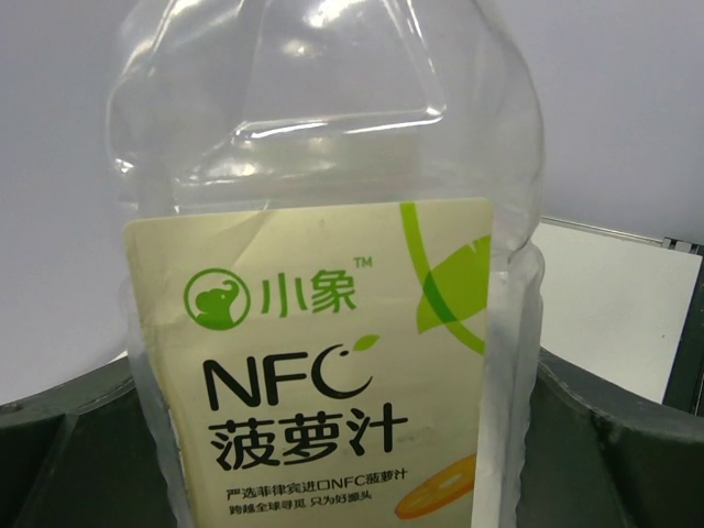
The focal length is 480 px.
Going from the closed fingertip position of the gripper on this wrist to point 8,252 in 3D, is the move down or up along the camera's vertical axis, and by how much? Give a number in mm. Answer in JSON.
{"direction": "up", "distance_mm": 33}

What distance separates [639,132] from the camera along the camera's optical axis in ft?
2.376

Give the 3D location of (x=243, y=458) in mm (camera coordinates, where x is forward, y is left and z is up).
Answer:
(75, 17, -30)

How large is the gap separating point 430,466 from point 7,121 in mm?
675

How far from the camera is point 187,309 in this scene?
67mm

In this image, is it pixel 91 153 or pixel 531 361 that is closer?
pixel 531 361

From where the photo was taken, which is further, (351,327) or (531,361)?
(531,361)

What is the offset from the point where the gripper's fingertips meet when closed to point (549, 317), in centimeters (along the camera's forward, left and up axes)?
(50.7, -27.7, -5.6)

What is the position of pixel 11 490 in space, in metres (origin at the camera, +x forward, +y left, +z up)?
(0.062, 0.043, -0.029)

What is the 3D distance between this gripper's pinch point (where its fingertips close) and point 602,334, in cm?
57.8

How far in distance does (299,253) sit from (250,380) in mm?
21

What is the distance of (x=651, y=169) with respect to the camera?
741mm

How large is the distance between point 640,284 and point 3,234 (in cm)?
85.8

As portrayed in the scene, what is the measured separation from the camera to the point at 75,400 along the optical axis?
0.081 m

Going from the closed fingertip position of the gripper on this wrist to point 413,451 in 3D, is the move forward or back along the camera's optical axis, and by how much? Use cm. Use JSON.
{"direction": "back", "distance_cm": 7.1}

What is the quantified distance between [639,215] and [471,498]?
0.863 meters

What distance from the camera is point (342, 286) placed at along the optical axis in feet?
0.221

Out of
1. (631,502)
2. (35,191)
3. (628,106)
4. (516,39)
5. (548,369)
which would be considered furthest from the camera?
(516,39)

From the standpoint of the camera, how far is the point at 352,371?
0.235 feet

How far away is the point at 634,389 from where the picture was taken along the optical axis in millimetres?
544

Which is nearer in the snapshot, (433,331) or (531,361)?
(433,331)

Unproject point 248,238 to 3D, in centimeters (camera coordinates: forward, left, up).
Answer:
(6.5, 1.4, 0.3)

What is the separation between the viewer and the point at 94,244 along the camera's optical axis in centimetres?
69.1

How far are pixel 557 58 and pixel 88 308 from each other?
812mm

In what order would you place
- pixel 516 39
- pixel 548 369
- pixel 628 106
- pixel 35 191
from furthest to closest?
pixel 516 39 → pixel 628 106 → pixel 35 191 → pixel 548 369

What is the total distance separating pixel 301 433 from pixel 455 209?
0.042 meters

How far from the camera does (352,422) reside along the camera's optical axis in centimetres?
7.5
